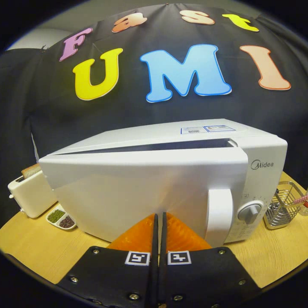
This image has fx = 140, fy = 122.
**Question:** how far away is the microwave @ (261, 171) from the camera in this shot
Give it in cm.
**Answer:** 12.1

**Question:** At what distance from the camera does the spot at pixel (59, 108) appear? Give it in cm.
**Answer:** 61.5

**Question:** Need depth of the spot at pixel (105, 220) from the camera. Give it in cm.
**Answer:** 19.2

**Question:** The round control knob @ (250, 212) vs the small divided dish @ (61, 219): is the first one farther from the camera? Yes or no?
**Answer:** no

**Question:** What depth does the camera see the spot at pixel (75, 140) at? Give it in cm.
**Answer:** 65.5

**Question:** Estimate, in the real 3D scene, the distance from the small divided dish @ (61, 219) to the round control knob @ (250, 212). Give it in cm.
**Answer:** 49.6

